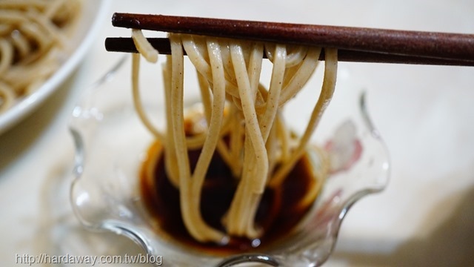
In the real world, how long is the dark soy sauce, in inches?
I make the dark soy sauce about 3.1 in.
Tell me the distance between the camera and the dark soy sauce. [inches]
13.0 in or so.
